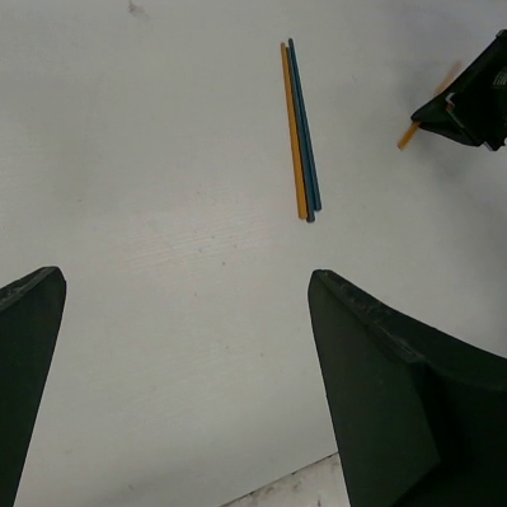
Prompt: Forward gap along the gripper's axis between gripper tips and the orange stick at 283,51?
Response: 15.1 in

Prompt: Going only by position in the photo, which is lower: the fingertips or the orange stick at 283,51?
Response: the fingertips

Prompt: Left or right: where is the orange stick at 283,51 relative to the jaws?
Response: right

